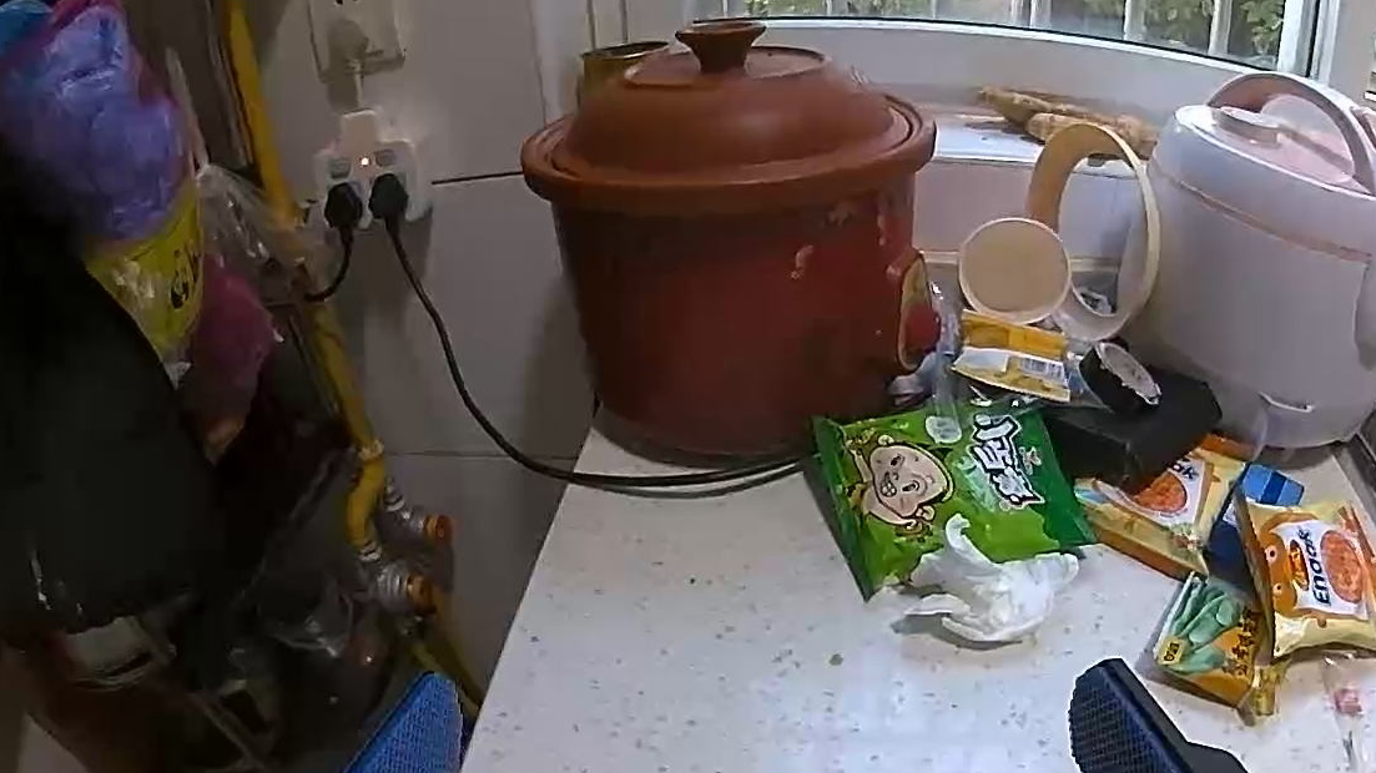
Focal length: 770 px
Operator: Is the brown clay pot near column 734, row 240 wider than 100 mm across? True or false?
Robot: True.
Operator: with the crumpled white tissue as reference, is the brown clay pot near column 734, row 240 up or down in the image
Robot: up
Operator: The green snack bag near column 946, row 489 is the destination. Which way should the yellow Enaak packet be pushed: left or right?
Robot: left
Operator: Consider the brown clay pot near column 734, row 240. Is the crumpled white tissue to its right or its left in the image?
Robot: right
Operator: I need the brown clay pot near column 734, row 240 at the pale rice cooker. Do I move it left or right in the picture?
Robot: right
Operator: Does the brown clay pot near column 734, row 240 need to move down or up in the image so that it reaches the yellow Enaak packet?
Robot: down
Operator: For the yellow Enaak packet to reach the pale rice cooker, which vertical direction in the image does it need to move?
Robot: up
